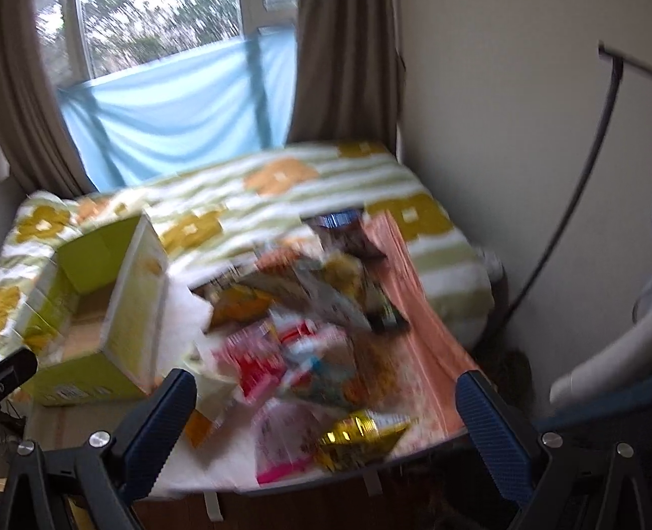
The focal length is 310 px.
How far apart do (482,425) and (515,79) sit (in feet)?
3.043

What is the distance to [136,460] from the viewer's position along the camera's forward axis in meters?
0.060

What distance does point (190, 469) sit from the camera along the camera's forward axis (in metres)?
0.280

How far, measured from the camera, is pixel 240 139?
1.577 m

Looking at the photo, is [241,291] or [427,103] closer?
[241,291]

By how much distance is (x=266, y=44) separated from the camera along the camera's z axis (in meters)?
1.268

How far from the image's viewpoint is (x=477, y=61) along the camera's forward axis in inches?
29.60

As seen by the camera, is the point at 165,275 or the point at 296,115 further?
the point at 296,115

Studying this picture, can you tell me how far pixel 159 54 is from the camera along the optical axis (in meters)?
1.142

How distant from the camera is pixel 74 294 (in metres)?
0.486

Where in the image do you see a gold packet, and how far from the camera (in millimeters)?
(363, 438), 223 millimeters

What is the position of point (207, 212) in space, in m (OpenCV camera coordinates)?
(-0.428, -0.194, 1.045)

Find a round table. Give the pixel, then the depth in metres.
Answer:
(203,466), 0.284 metres

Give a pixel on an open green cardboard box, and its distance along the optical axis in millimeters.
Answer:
(87, 310), 475 millimeters

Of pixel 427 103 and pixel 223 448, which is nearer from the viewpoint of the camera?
pixel 223 448

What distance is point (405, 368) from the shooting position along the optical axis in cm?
37.7

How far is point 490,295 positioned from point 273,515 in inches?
36.61

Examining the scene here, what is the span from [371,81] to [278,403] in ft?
4.951

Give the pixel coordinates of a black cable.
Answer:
[590, 166]

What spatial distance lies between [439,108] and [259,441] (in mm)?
1243

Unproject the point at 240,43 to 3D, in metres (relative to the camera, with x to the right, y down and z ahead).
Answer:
(-0.428, -1.144, 1.233)

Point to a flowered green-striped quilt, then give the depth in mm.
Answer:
[273,179], 1166 mm
